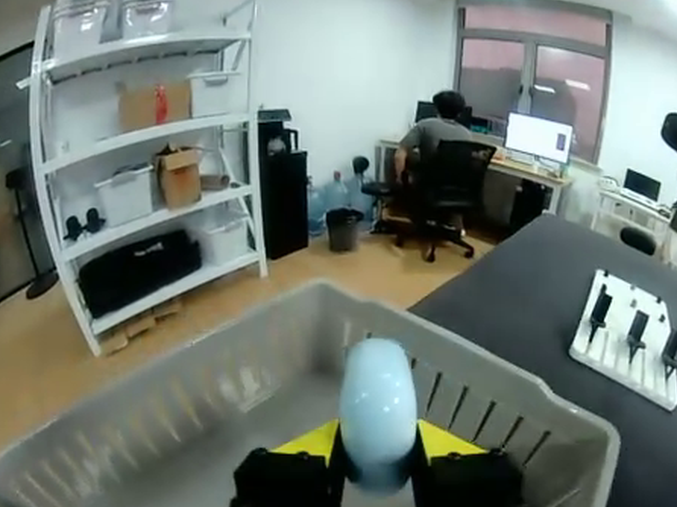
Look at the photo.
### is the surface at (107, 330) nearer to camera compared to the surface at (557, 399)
No

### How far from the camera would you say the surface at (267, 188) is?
Along the camera's viewing axis, the surface at (267, 188) is 1.93m out.

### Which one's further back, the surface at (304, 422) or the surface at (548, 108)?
Of the surface at (304, 422) and the surface at (548, 108), the camera is farther from the surface at (548, 108).

